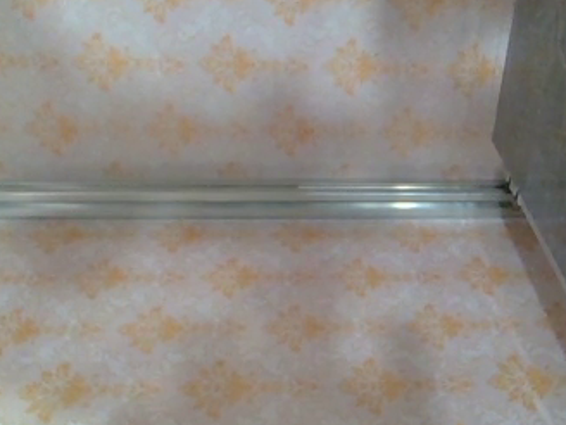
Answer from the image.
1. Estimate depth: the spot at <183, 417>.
52.3 centimetres, roughly.
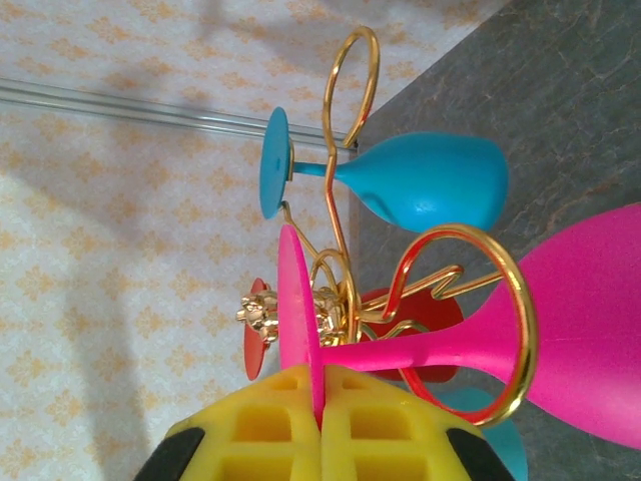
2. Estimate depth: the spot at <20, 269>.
66.5 centimetres, roughly.
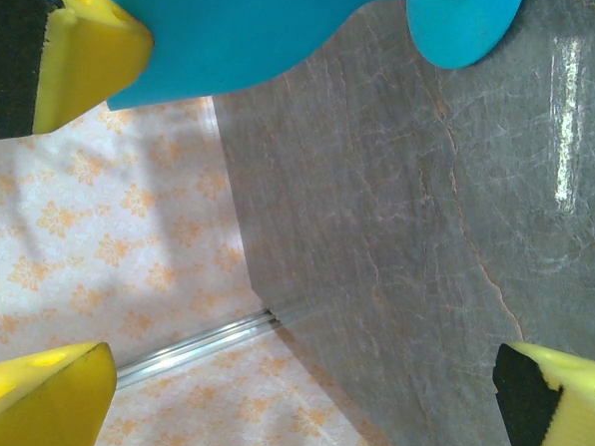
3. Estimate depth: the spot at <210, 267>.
73.3 centimetres, roughly.
